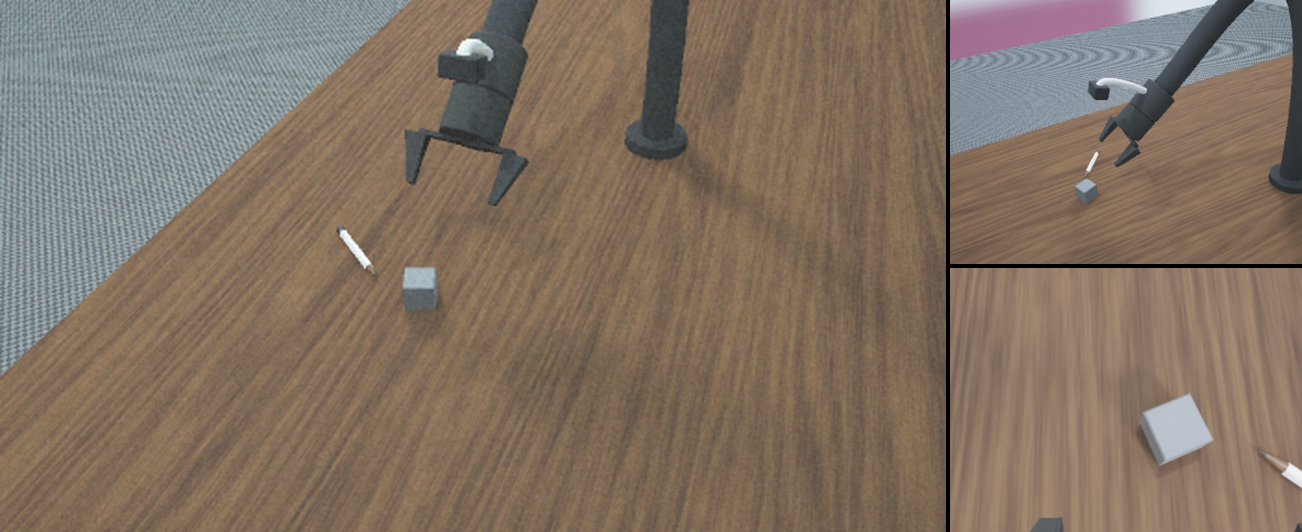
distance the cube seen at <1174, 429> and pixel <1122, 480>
0.059 metres
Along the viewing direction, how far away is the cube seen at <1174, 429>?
0.234 metres
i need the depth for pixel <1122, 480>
0.259 metres
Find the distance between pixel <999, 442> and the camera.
0.265 metres
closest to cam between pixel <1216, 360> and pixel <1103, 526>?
pixel <1103, 526>
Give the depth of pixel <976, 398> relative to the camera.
0.275 metres
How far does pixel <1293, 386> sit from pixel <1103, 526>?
0.188 metres
